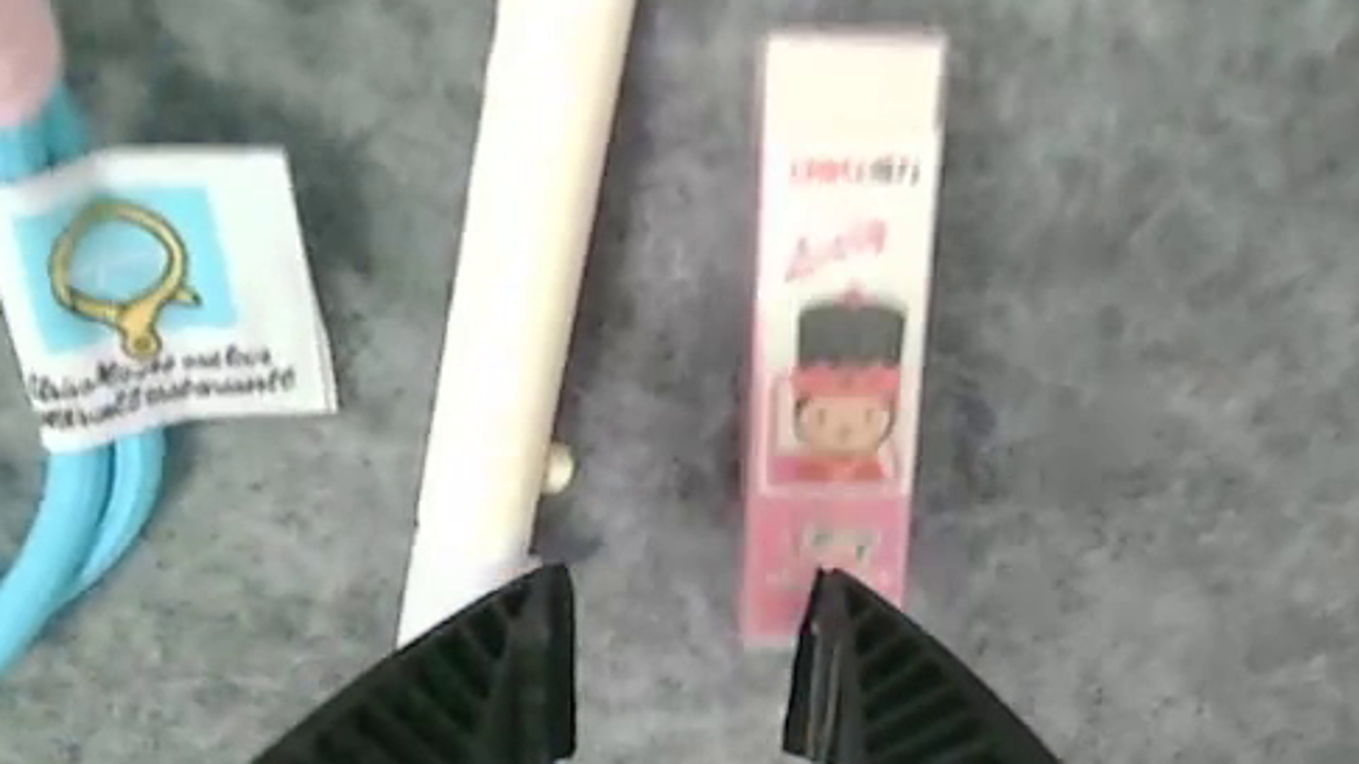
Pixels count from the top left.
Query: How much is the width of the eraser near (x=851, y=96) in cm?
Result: Approx. 1.6 centimeters.
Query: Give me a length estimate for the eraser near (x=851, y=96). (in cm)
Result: Approx. 5.0 centimeters.
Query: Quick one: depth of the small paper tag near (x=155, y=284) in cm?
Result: Approx. 12.1 centimeters.
